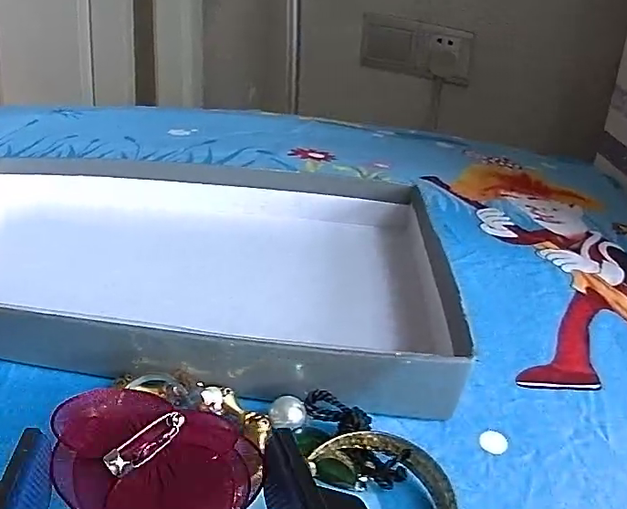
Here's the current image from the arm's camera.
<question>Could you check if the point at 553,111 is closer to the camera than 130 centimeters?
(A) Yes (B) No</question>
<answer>(A) Yes</answer>
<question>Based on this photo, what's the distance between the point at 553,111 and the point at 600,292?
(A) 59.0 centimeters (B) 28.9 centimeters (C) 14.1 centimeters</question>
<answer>(A) 59.0 centimeters</answer>
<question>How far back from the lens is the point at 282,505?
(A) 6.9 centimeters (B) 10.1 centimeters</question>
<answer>(B) 10.1 centimeters</answer>
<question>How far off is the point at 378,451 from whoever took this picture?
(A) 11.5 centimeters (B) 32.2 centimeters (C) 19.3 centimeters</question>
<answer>(C) 19.3 centimeters</answer>
